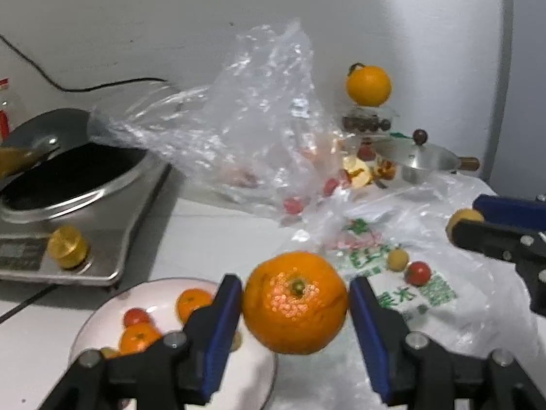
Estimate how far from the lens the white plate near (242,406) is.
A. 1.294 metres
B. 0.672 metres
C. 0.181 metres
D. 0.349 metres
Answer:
C
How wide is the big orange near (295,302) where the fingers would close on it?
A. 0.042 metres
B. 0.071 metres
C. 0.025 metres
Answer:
A
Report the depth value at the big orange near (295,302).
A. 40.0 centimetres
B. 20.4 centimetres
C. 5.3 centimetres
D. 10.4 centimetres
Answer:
D
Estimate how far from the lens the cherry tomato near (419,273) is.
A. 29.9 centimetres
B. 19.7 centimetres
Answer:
A
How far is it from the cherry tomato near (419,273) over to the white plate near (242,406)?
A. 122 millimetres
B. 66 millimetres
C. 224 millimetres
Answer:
C
